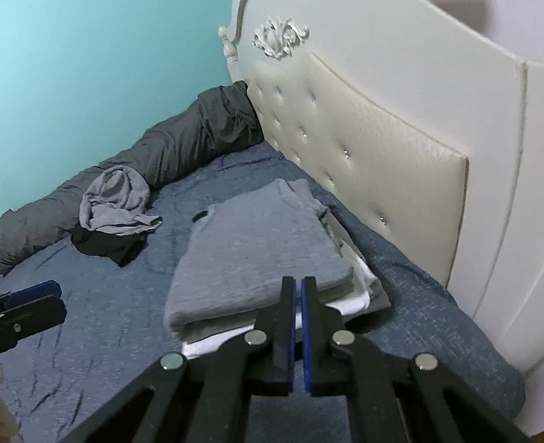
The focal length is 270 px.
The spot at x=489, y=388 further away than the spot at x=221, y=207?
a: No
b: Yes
a
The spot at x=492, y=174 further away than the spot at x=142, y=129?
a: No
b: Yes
a
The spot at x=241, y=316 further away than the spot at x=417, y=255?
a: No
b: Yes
a
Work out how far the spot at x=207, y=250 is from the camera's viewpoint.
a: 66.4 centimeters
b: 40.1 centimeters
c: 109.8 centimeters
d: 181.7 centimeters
b
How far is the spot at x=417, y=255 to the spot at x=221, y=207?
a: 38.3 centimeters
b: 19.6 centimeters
a
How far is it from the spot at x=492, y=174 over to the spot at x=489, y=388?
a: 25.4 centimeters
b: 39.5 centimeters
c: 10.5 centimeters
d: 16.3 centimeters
a
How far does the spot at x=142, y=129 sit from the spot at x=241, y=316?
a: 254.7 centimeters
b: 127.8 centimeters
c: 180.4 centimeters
b
